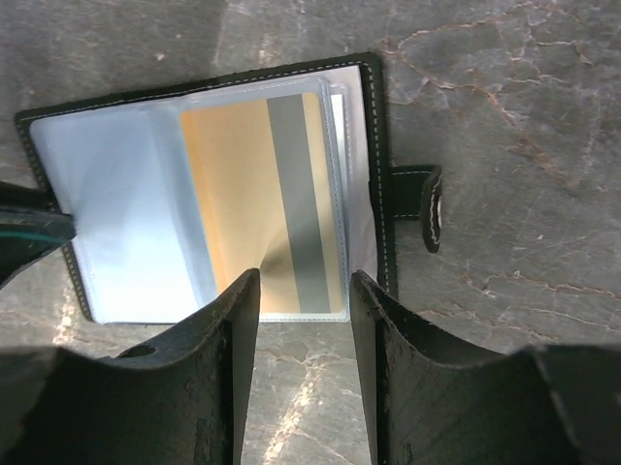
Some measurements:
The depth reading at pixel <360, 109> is 13 cm.
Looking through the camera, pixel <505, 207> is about 14 cm away.
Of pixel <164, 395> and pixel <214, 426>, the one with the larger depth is pixel <214, 426>.
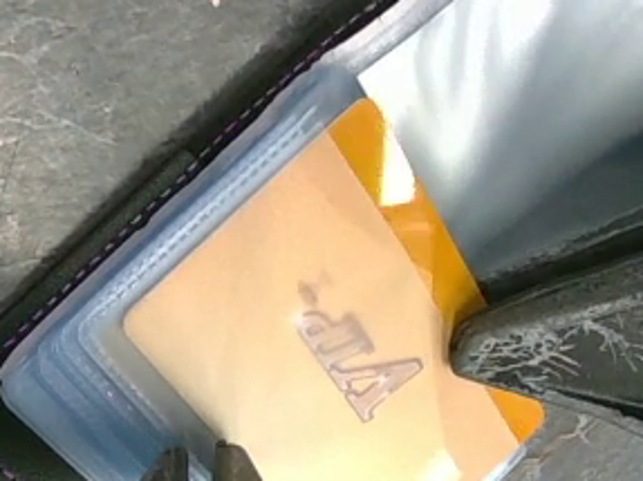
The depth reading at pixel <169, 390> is 14 cm.
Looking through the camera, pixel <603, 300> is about 15 cm away.
